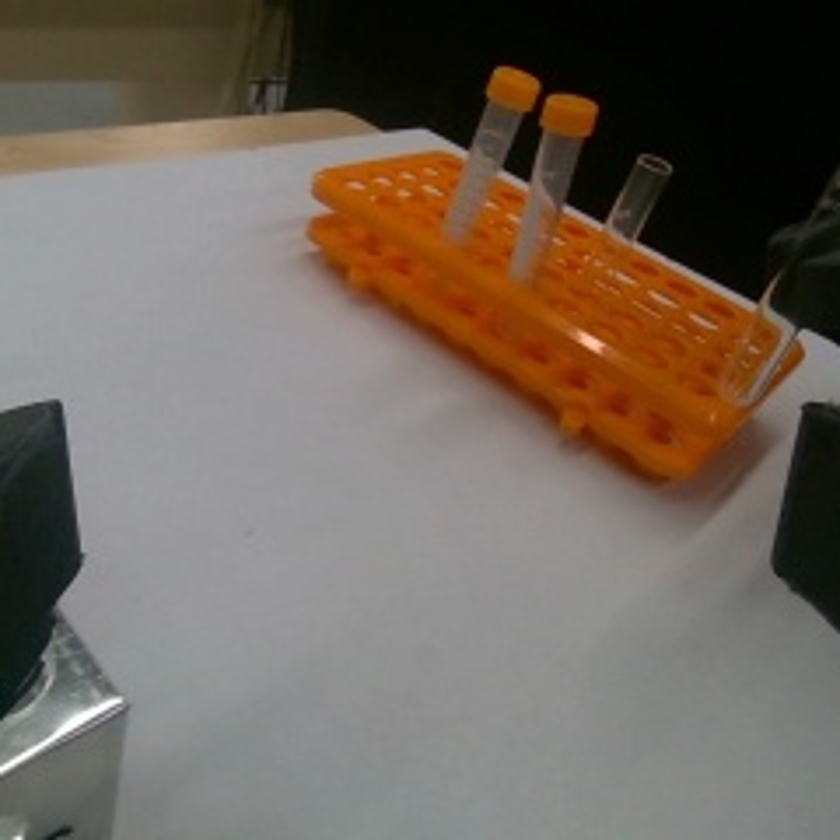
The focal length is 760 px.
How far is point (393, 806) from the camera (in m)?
0.203
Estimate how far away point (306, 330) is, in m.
0.375
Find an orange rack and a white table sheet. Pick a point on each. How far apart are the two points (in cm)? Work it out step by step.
Orange rack: pixel (617, 337), depth ≈ 34.0 cm
White table sheet: pixel (442, 635), depth ≈ 25.1 cm
Gap across the image ≈ 14.0 cm
Depth gap = 34.0 − 25.1 = 8.9 cm
Total distance = √(gap across the image² + depth gap²) = √(14.0² + 8.9²) = 16.6 cm
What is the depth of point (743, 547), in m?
0.320
